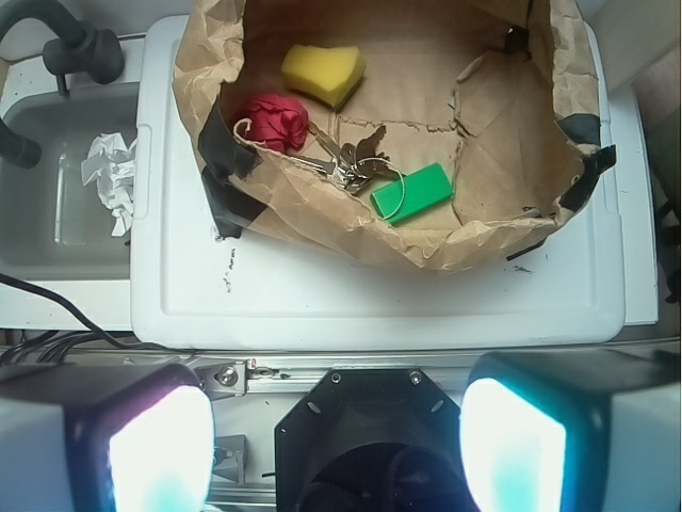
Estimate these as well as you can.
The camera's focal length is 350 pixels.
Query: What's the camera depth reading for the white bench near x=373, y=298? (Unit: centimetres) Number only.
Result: 28.4
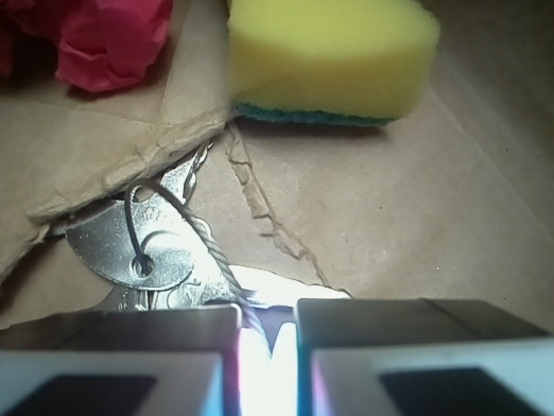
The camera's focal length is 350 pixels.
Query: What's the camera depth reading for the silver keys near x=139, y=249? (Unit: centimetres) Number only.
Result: 8.7
